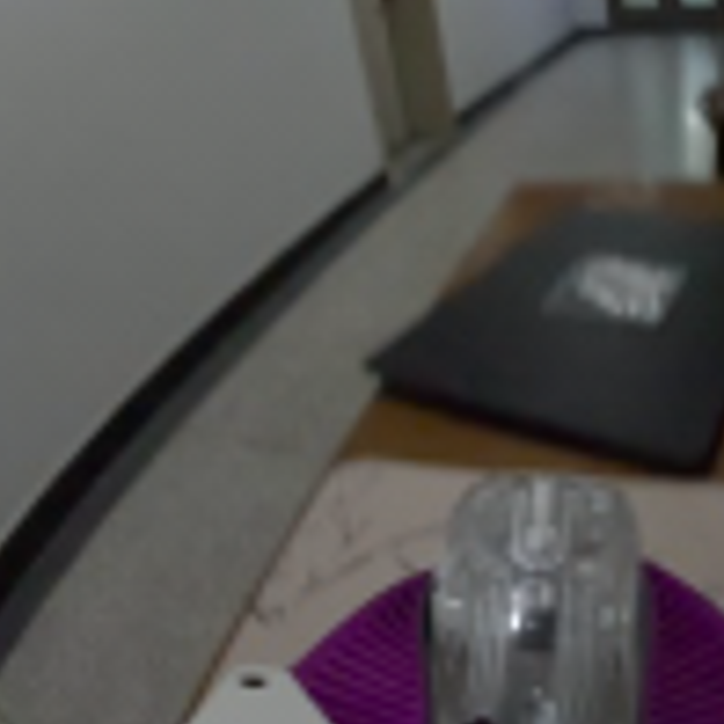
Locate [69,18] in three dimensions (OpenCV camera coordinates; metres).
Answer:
(-0.893, -0.909, 1.449)

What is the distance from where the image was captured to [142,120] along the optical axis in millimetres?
1799

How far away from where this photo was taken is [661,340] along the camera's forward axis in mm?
376

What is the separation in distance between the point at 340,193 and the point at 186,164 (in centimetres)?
96.0

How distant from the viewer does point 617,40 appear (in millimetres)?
6010

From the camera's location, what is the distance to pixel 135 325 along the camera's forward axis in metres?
1.897

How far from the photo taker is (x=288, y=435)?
5.730ft

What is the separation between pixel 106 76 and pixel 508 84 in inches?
150.31

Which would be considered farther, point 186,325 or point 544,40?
point 544,40

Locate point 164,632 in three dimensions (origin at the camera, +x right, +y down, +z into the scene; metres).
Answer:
(-0.471, 0.583, 1.280)

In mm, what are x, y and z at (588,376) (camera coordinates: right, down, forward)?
(135, 9, 367)

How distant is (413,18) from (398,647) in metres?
3.913

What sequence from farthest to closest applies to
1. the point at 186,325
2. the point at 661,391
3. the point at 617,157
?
the point at 617,157
the point at 186,325
the point at 661,391

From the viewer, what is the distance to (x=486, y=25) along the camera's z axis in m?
4.146

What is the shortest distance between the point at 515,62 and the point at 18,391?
4618mm

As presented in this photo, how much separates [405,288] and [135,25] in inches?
51.72

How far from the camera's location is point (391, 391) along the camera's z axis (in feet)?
1.422

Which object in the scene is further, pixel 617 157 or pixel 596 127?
pixel 596 127

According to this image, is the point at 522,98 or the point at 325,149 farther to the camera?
the point at 522,98

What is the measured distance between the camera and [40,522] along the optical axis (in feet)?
5.162

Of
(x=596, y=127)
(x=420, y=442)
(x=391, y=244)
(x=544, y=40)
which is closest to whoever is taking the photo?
(x=420, y=442)

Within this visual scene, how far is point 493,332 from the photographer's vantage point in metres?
0.432

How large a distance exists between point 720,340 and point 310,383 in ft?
5.286
